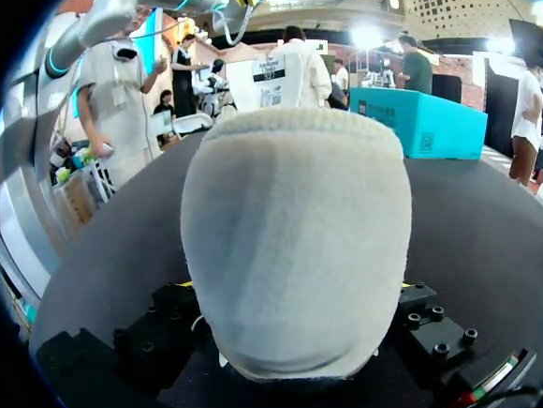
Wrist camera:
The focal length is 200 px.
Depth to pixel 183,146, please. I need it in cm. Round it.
59

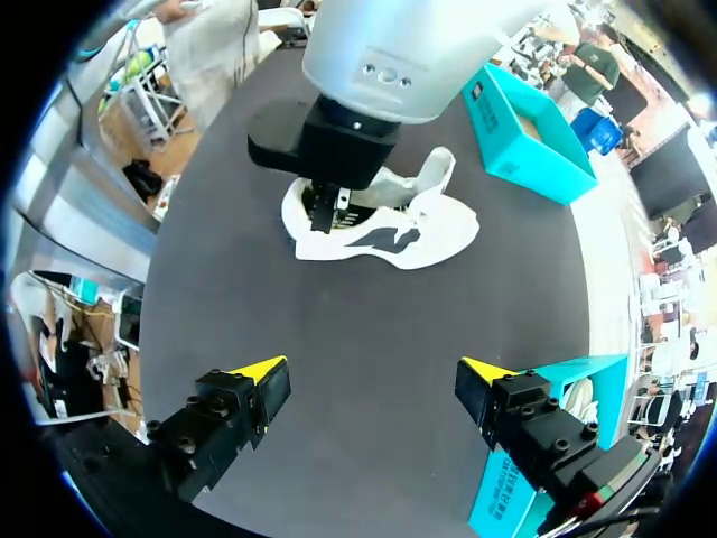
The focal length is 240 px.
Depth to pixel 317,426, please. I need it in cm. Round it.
28

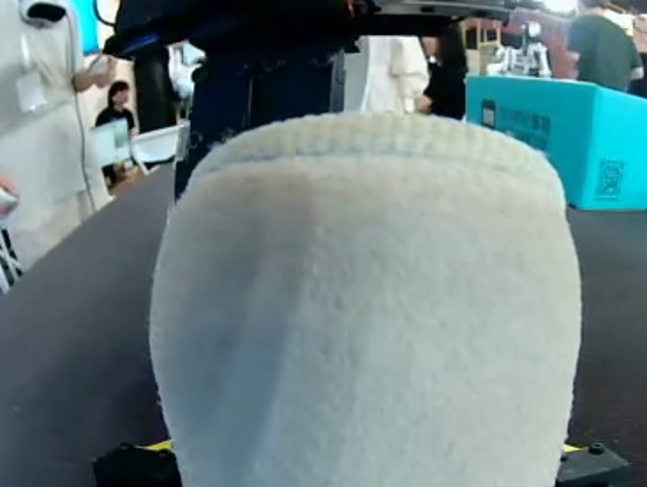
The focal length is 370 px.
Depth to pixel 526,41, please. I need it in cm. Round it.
361

